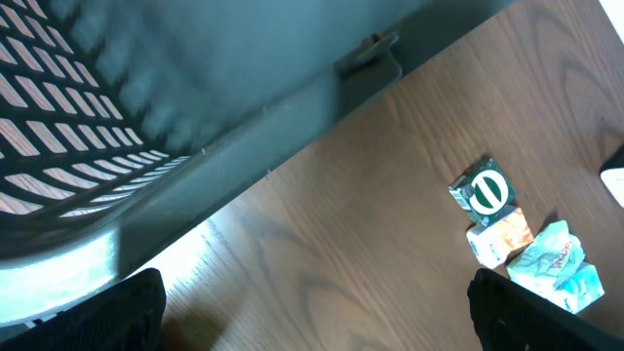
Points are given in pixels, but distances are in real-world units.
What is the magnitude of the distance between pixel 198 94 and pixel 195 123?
0.103 ft

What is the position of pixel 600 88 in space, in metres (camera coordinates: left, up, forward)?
(-0.412, 0.127, 0.452)

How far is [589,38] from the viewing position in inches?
17.48

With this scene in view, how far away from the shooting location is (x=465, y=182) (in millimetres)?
401

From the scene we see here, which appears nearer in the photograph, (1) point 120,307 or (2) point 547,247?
(1) point 120,307

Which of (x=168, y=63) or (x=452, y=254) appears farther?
(x=452, y=254)

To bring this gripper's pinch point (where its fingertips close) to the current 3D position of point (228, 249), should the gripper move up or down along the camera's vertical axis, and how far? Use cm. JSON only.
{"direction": "down", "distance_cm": 5.1}

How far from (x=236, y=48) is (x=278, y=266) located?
254 mm

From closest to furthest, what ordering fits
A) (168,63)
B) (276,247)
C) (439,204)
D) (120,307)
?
(120,307), (168,63), (276,247), (439,204)

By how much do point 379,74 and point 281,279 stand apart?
0.316m

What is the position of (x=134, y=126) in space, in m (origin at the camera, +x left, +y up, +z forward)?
(0.185, 0.052, 0.324)

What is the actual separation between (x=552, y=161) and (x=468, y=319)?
25.2 centimetres

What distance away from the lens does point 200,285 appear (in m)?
0.365

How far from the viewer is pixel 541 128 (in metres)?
0.437

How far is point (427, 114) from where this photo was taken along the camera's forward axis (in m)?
0.404

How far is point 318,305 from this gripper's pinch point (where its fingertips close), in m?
0.323

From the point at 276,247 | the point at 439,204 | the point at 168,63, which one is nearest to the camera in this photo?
the point at 168,63

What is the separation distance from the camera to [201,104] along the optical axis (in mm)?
340

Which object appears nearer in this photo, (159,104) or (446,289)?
(159,104)

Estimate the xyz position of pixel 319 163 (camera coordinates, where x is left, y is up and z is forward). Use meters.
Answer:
(-0.006, 0.016, 0.382)

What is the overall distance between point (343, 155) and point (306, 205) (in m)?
0.075

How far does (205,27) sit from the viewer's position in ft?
1.095

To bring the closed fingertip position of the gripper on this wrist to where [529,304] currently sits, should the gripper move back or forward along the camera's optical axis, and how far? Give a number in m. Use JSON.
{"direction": "back", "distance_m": 0.026}

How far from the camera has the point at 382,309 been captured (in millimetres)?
408

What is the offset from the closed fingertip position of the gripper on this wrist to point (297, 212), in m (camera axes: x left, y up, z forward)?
(0.019, -0.009, 0.285)

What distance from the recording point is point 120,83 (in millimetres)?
318

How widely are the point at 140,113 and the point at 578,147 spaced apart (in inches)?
22.63
